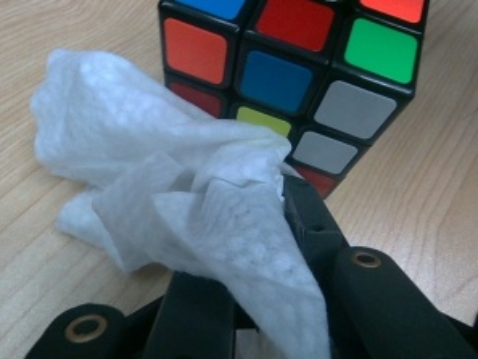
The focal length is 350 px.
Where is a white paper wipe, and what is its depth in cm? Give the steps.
Pixel: (179, 206)
Edge pixels: (162, 263), (249, 126)
Apparent size = sqrt((249 - 162)**2 + (263 - 126)**2) = 162 px
Physical size ~ 3.7 cm
Depth = focal length * physical size / apparent size = 350 * 3.7 / 162 = 8.0 cm
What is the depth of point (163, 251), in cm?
7.6
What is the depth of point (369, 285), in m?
0.063
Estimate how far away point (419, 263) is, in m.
0.114
